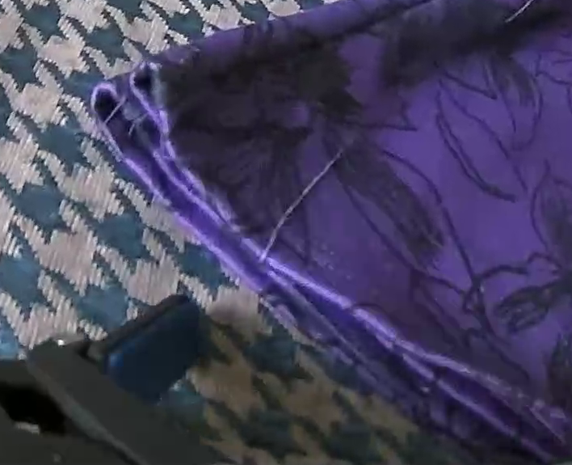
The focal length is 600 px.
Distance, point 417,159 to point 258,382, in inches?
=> approx. 3.8 in
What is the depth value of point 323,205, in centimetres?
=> approx. 17.9 cm
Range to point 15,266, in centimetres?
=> approx. 14.5 cm
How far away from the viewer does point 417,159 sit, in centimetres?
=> approx. 20.6 cm
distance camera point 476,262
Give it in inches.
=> approx. 7.8 in
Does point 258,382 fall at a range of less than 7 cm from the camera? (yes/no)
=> no
